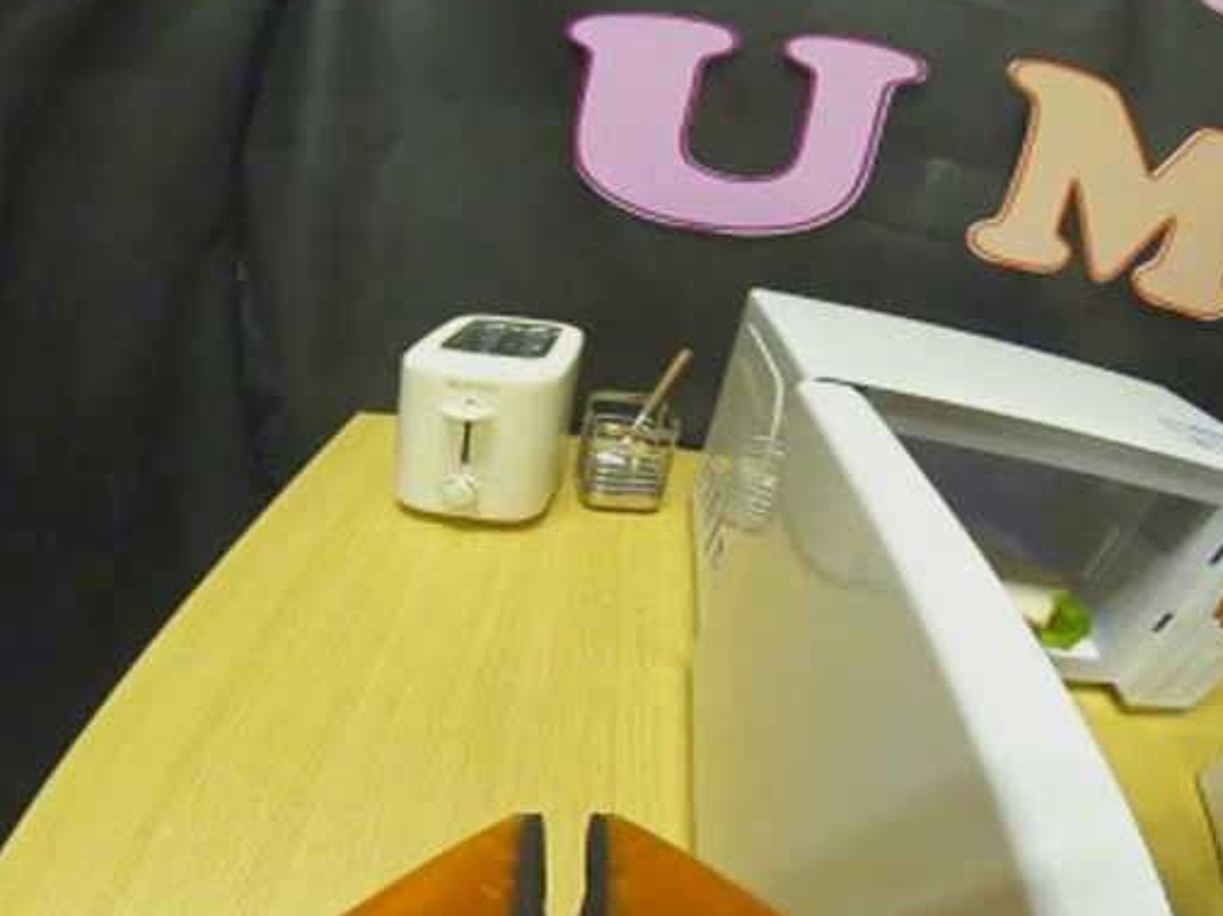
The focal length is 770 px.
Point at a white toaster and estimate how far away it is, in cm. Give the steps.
Pixel: (487, 383)
Endpoints: (398, 405), (569, 428)
Size in pixels = √((569 - 398)² + (428 - 405)²) = 173 px
Actual size ≈ 14.0 cm
Depth = focal length · actual size / size in pixels = 770 · 14.0 / 173 = 62.3 cm
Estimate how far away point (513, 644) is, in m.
0.525
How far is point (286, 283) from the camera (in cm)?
74.3
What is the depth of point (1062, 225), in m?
0.624
